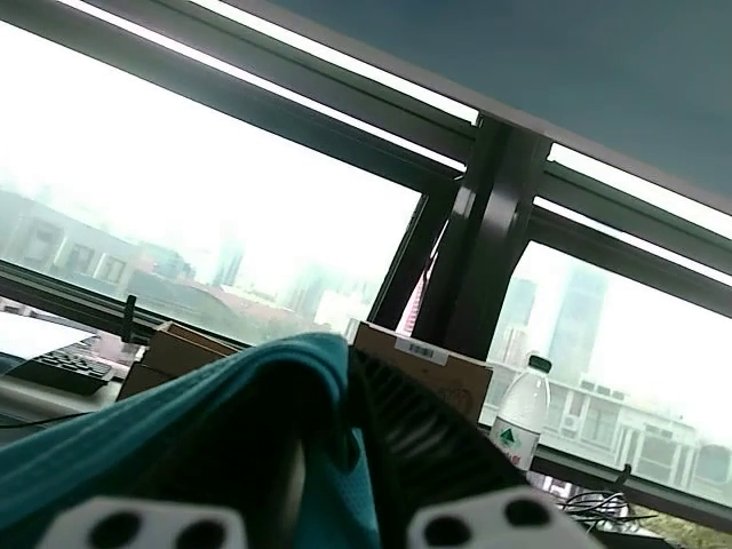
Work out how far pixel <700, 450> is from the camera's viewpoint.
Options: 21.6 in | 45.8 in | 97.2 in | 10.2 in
45.8 in

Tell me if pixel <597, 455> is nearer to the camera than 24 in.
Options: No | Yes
No

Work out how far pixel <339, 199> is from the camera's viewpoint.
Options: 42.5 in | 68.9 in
42.5 in

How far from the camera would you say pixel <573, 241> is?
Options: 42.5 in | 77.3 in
42.5 in

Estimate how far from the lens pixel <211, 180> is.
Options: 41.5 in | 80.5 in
41.5 in

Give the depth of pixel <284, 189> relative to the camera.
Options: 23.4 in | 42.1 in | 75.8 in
42.1 in

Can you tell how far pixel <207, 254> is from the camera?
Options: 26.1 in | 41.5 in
41.5 in

